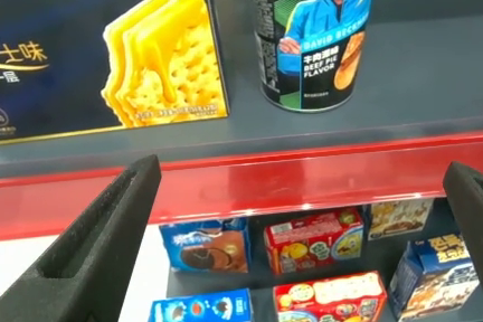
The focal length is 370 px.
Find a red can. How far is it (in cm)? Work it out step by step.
Pixel: (315, 239)
Endpoints: (267, 252), (363, 229)
Apparent size = √((363 - 267)² + (252 - 229)²) = 99 px
Physical size ≈ 16.4 cm
Depth = focal length · physical size / apparent size = 370 · 16.4 / 99 = 61.3 cm
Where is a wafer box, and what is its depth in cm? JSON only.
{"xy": [55, 60], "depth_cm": 22.5}
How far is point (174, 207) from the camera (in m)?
0.26
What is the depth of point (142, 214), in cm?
11.2
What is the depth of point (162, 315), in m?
0.53
